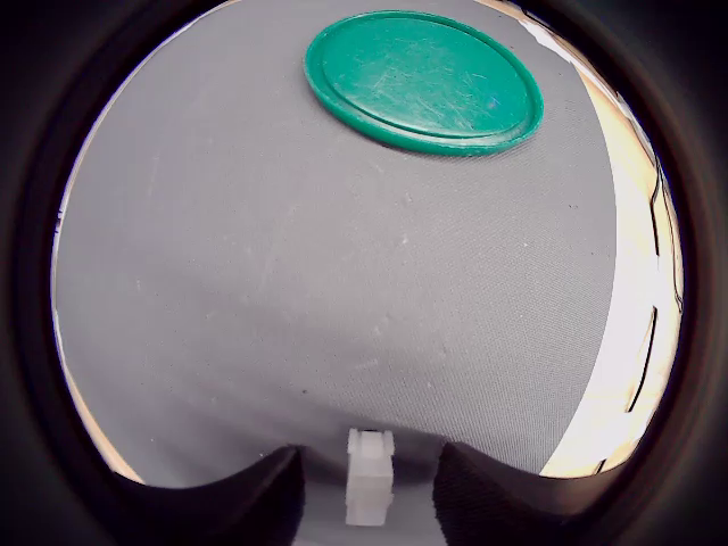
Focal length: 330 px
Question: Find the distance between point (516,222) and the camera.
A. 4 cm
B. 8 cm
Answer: B.

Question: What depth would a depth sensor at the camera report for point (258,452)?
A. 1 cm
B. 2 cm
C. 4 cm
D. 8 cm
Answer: D.

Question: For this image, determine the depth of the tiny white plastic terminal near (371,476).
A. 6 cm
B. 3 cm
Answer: A.

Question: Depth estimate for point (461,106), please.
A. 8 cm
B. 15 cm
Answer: A.

